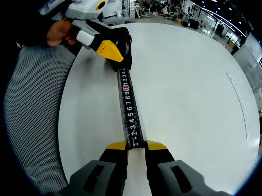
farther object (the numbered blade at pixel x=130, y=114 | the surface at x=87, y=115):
The surface at x=87, y=115
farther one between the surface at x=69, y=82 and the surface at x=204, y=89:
The surface at x=69, y=82
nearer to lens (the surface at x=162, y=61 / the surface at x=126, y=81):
The surface at x=126, y=81
